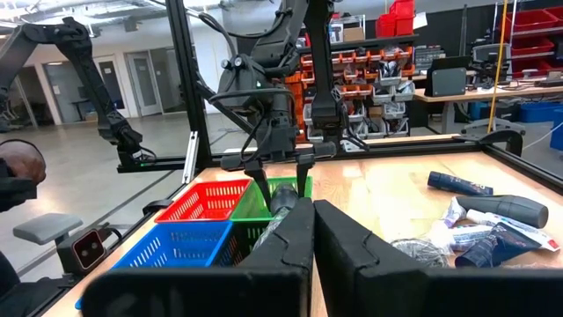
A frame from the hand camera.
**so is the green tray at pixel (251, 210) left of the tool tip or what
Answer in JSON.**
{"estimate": true}

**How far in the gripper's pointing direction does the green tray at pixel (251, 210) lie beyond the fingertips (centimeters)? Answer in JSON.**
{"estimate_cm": 31.0}

